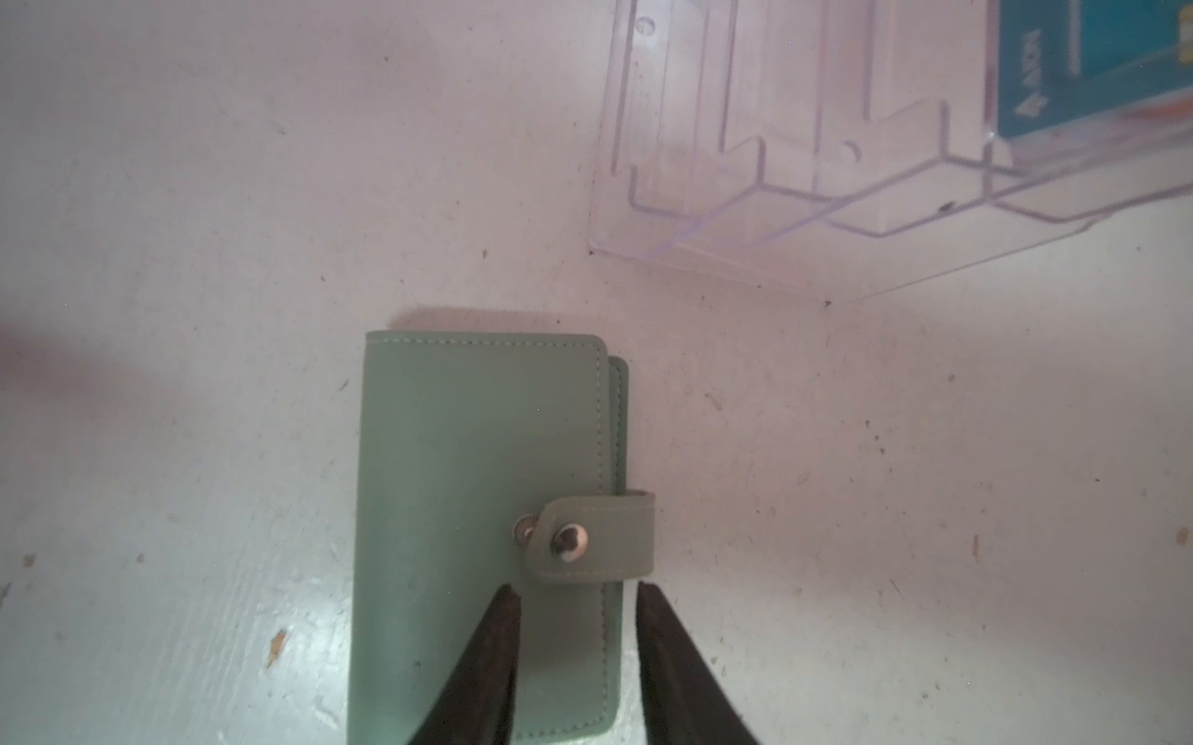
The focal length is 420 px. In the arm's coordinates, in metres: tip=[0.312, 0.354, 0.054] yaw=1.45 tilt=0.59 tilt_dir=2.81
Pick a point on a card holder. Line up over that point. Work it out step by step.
Card holder: at (484, 452)
Spot straight below the gripper: (559, 580)
Error right in the image ≈ -0.020 m
Error up in the image ≈ 0.032 m
Image right, in the arm's axes = (cos(yaw), sin(yaw)) = (cos(1.45), sin(1.45)) = (0.121, 0.993)
Image up, in the arm's axes = (-sin(yaw), cos(yaw)) = (-0.993, 0.121)
Move = error right × image right + error up × image up = -0.020 × (0.121, 0.993) + 0.032 × (-0.993, 0.121) = (-0.034, -0.016) m
New position = tip + move = (0.312, 0.354) + (-0.034, -0.016) = (0.278, 0.338) m
Distance to move = √((-0.034)² + (-0.016)²) = 0.038 m
Lined up already (within 0.02 m)? 0.038 ≥ 0.02, so no
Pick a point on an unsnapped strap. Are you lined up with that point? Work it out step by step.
Unsnapped strap: at (598, 536)
Spot straight below the gripper: (559, 580)
Error right in the image ≈ 0.011 m
Error up in the image ≈ 0.010 m
Image right, in the arm's axes = (cos(yaw), sin(yaw)) = (cos(1.45), sin(1.45)) = (0.121, 0.993)
Image up, in the arm's axes = (-sin(yaw), cos(yaw)) = (-0.993, 0.121)
Move = error right × image right + error up × image up = 0.011 × (0.121, 0.993) + 0.010 × (-0.993, 0.121) = (-0.009, 0.012) m
New position = tip + move = (0.312, 0.354) + (-0.009, 0.012) = (0.303, 0.366) m
Distance to move = √((-0.009)² + 0.012²) = 0.015 m
Lined up (within 0.02 m)? 0.015 < 0.02, so yes
